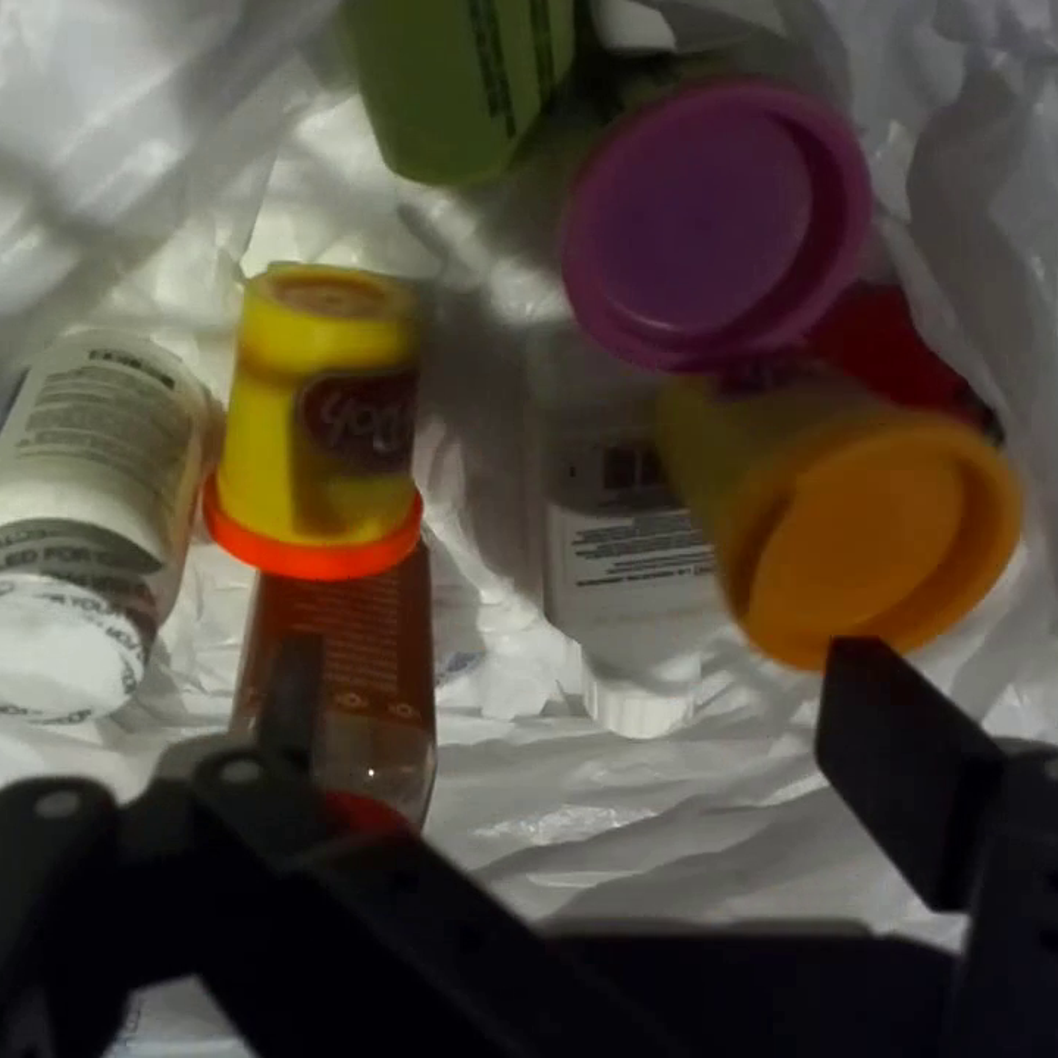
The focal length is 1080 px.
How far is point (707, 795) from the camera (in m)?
0.285
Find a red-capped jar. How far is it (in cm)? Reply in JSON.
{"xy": [344, 648], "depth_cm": 23.9}
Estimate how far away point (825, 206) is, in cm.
18.2
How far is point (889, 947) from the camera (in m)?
0.095
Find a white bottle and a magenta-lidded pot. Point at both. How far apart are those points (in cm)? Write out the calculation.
White bottle: pixel (80, 516), depth ≈ 20.2 cm
Magenta-lidded pot: pixel (711, 221), depth ≈ 18.5 cm
Offset across the image ≈ 12.4 cm
Depth offset = 20.2 − 18.5 = 1.7 cm
Distance = √(offset across the image² + depth offset²) = √(12.4² + 1.7²) = 12.5 cm
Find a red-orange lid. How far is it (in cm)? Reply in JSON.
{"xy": [313, 557], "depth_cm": 22.3}
